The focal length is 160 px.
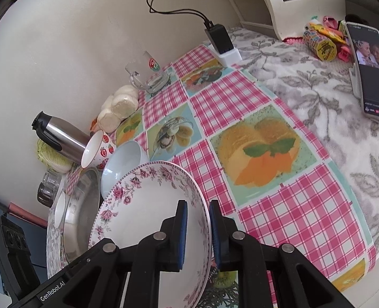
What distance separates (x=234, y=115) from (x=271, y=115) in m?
0.060

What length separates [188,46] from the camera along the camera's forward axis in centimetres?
52.6

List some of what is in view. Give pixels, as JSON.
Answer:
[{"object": "phone", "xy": [374, 74]}]

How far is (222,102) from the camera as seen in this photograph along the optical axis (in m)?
0.278

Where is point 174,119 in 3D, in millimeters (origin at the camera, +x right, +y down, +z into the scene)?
(-32, -72, 331)

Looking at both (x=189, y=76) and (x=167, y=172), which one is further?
(x=189, y=76)

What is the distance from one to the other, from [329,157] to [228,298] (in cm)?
20.3

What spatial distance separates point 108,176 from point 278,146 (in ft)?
0.960

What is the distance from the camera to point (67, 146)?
0.489 metres

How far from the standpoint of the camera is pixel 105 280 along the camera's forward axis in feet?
0.144

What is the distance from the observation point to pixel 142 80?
402 mm

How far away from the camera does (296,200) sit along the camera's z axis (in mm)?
144

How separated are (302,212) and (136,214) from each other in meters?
0.195

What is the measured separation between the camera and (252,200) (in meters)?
0.174

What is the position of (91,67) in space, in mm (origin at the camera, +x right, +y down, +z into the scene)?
(-386, -341, 484)

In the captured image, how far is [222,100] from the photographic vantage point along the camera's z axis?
28.1 cm

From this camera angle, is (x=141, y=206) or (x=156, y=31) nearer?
(x=141, y=206)

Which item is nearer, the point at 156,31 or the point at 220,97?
the point at 220,97
